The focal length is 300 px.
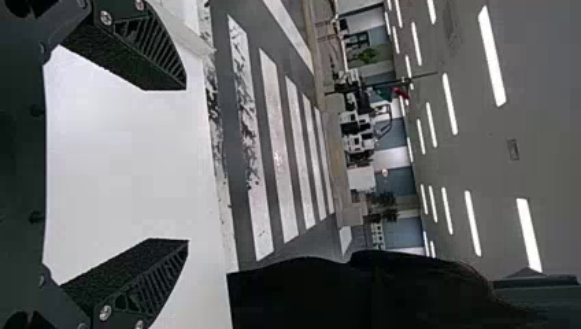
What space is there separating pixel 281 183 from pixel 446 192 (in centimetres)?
617.3

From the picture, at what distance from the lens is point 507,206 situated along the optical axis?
159.54 inches

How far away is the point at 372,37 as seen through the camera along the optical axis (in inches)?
401.02

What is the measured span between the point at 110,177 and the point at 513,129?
426.3 cm

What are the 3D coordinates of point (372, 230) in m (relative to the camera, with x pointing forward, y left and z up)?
(11.367, -2.937, -2.591)

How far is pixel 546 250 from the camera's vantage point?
3187 millimetres

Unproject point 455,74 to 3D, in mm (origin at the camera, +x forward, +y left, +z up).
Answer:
(5506, -2986, 1649)

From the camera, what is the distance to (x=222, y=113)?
7.807 feet

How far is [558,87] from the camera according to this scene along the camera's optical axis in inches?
101.53

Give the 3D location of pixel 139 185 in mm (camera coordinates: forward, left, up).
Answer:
(487, 256, -37)

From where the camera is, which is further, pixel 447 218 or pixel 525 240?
pixel 447 218

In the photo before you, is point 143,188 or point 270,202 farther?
point 270,202

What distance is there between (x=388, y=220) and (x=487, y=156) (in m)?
6.989

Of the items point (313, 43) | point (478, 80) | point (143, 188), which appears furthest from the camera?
point (313, 43)

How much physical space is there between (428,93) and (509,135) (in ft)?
15.716

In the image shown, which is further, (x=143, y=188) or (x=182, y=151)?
(x=182, y=151)

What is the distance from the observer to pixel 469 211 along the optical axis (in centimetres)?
593.5

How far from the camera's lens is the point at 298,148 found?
4.386 metres

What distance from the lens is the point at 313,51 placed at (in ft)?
22.126

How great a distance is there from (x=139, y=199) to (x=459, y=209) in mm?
7494

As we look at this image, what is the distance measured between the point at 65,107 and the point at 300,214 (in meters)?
3.719

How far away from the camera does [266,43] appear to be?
372.7 centimetres

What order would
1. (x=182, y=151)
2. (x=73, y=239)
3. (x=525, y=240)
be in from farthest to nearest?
(x=525, y=240), (x=182, y=151), (x=73, y=239)
